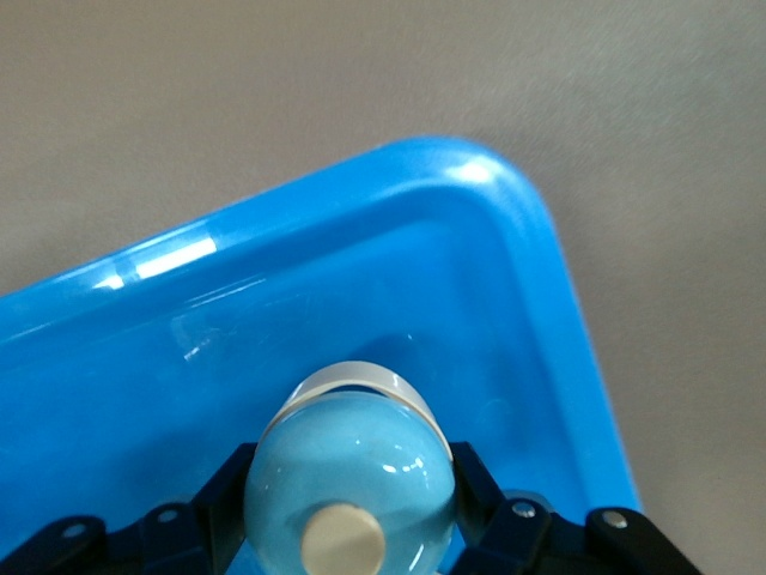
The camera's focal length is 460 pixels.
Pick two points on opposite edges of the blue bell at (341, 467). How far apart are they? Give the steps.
True size ≈ 5.5 cm
Edge pixels: (250, 467), (454, 467)
Size in pixels = 454 - 250 = 204 px
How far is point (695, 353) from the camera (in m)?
0.17
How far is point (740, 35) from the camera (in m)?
0.15
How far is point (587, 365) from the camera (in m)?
0.14
